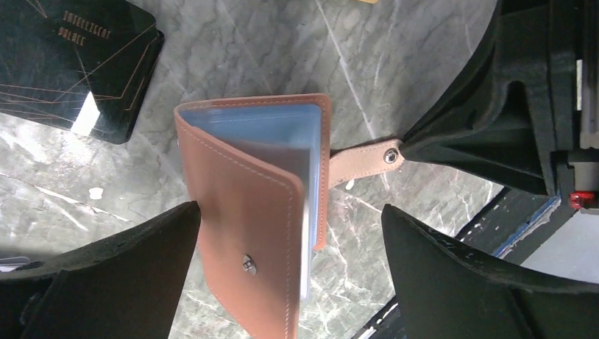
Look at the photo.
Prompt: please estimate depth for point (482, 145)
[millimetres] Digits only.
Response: 151

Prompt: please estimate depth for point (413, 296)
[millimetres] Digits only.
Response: 106

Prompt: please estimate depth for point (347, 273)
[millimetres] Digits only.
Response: 252

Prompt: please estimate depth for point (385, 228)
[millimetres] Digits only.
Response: 144

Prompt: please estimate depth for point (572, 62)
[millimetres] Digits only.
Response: 77

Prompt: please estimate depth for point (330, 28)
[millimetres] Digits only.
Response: 155

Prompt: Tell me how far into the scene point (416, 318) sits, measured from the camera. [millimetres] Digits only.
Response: 104

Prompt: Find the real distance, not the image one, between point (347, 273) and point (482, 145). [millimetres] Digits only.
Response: 147

